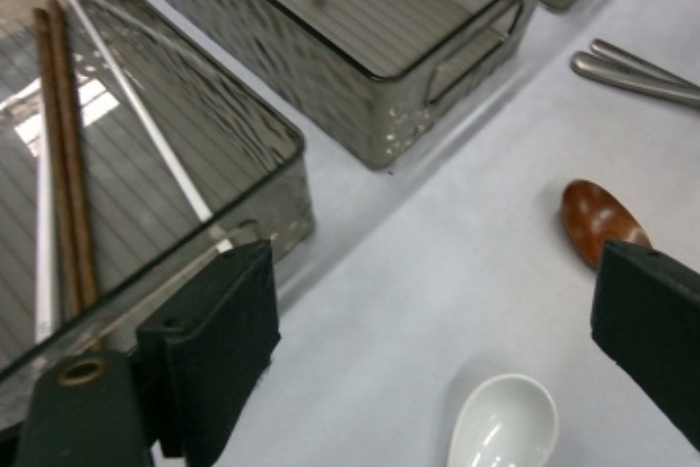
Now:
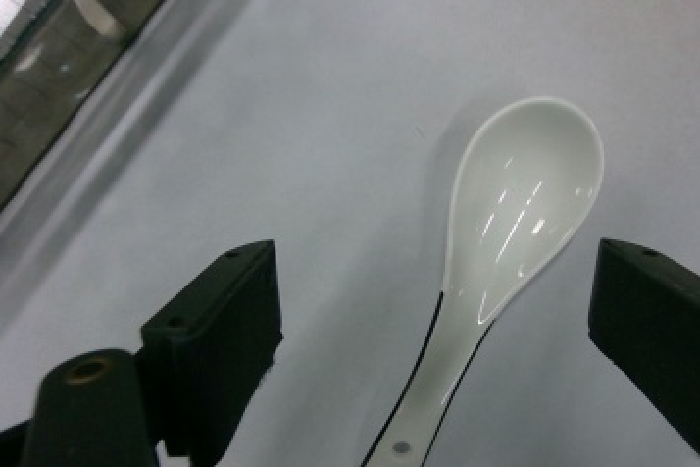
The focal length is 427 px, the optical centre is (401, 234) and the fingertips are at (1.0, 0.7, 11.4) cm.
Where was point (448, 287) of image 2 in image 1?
out of view
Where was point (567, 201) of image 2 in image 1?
[529, 452]
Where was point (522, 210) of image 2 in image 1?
[500, 454]
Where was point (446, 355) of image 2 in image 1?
out of view
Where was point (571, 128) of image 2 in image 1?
[536, 401]
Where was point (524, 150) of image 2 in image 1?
[504, 409]
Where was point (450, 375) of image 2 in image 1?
out of view
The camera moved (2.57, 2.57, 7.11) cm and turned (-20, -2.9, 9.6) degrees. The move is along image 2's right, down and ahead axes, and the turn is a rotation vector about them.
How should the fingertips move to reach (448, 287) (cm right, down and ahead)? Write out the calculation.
Match in image 1: out of view, so can't triangulate
Depth by eye: about 13.3 cm
Right of the camera = (x - centre x) * depth / focal length = (448 - 401) * 13.3 / 427 = 1.5 cm
Down from the camera = (y - centre y) * depth / focal length = (287 - 234) * 13.3 / 427 = 1.7 cm
From the fingertips = (right, down, depth) - fingertips = (1.5, 1.7, 13.3) - (1.0, 0.7, 11.4) = (0.5, 1.0, 1.9) cm
Between the fingers? no
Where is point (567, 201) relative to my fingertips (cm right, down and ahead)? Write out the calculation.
Match in image 1: (529, 452)
Lens distortion: small
With the camera's turn undone = (529, 452) rotated by (20, 2.9, -9.6) degrees = (560, 266)
Disparity in y = 266 - 201 = 65 px
Pixels from centre = 266 - 234 = 32 px
Depth = (focal length * move down - pixels from centre * move ahead) / disparity = (427 * 2.57 - 32 * 7.11) / 65 = (1097.39 - 227.52) / 65 = 869.87 / 65 = 13.4 cm
Right of the camera = (x - centre x) * depth / focal length = (567 - 401) * 13.4 / 427 = 5.2 cm
Down from the camera = (y - centre y) * depth / focal length = (201 - 234) * 13.4 / 427 = -1.0 cm
From the fingertips = (right, down, depth) - fingertips = (5.2, -1.0, 13.4) - (1.0, 0.7, 11.4) = (4.2, -1.7, 2.0) cm
Between the fingers? no
